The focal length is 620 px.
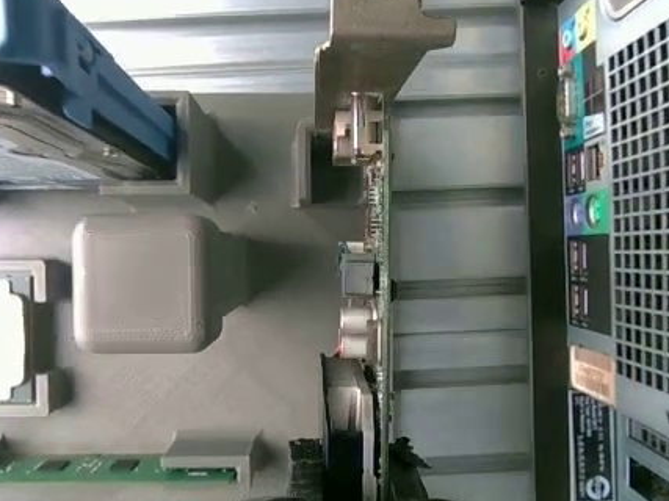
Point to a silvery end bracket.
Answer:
[375,28]

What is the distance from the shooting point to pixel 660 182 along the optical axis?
0.191 m

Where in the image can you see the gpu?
(365, 210)

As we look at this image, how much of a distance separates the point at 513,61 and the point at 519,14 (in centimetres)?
1.9

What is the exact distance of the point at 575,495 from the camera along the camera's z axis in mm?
258

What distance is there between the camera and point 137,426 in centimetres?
26.4

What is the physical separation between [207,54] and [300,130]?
75mm

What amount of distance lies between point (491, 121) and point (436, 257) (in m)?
0.065

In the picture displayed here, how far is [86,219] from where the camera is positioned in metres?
0.127

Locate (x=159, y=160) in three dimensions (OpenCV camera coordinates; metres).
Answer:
(-0.061, -0.031, 0.215)

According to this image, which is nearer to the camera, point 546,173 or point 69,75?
point 69,75

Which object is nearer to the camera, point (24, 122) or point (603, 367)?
point (24, 122)

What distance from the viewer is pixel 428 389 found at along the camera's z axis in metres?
0.273

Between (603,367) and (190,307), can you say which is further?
(603,367)

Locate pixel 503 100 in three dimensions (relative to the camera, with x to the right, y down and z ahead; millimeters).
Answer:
(74, -66, 275)

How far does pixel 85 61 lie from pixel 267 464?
0.187m

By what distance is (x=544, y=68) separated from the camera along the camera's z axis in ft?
0.843

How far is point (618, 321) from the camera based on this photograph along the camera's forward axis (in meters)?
0.215

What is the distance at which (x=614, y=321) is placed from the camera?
218 mm
